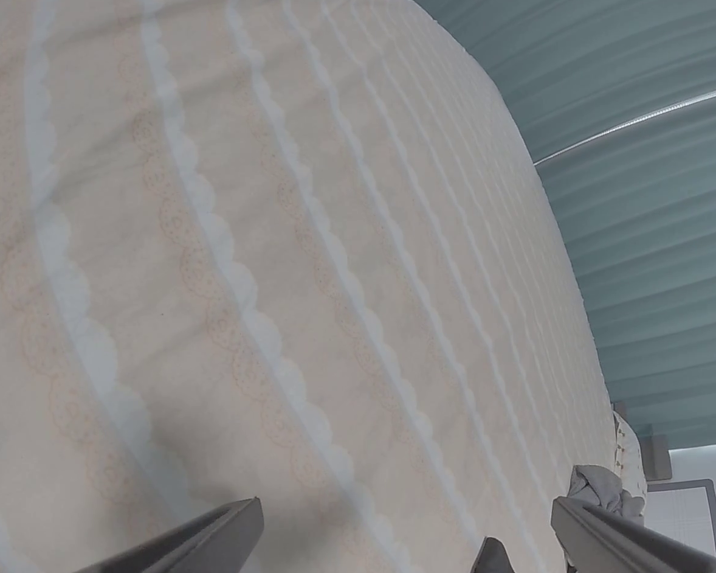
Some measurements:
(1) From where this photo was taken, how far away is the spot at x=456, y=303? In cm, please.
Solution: ~31.0 cm
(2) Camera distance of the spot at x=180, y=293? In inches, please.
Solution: ~5.6 in
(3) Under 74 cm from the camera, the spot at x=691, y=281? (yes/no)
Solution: No
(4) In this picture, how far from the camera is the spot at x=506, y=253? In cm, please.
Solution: ~47.5 cm
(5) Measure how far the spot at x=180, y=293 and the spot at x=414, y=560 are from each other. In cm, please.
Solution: ~22.5 cm
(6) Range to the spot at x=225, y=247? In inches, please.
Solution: ~6.6 in
